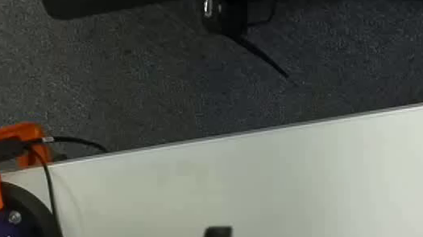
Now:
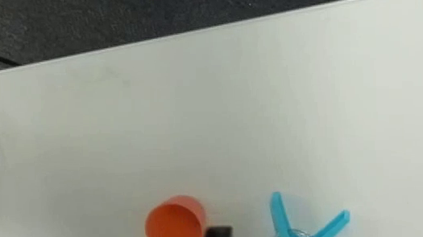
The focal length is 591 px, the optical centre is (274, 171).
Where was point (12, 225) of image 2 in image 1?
out of view
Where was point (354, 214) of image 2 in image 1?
out of view
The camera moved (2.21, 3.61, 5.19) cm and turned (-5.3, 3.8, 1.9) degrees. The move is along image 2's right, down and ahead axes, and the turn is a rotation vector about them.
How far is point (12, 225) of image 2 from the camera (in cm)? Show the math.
In image 1: out of view, so can't triangulate
Depth by eye ~ 65.1 cm
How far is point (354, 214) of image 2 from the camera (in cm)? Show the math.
In image 1: out of view, so can't triangulate
Depth by eye ~ 59.3 cm
